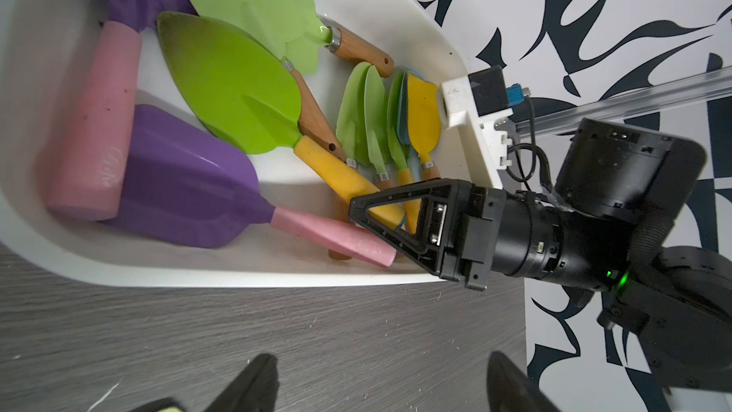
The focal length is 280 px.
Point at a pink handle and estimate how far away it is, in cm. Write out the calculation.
Position in the image: (85, 188)
Endpoints: (78, 218), (132, 29)
Size in the image = sqrt((132 - 78)^2 + (218 - 29)^2) = 197 px
Real size: about 10.2 cm
Distance = focal length * real size / size in the image = 280 * 10.2 / 197 = 14.5 cm
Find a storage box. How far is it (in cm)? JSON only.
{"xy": [48, 23], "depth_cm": 15.0}
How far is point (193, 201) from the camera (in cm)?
18.4
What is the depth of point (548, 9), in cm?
37.7
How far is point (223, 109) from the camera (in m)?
0.196
